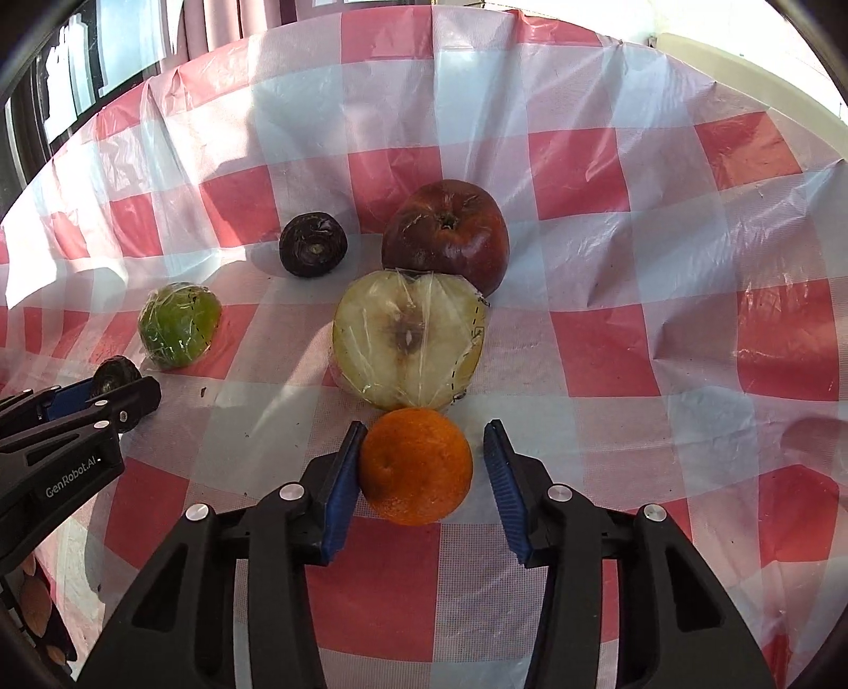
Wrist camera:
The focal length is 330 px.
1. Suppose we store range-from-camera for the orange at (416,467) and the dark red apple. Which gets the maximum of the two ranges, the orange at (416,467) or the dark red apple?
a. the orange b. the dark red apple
b
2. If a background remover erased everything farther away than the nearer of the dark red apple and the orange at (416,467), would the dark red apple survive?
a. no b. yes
a
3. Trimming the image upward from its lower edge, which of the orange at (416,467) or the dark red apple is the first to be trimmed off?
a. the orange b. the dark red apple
a
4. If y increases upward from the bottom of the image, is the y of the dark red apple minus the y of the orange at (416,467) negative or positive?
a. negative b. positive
b
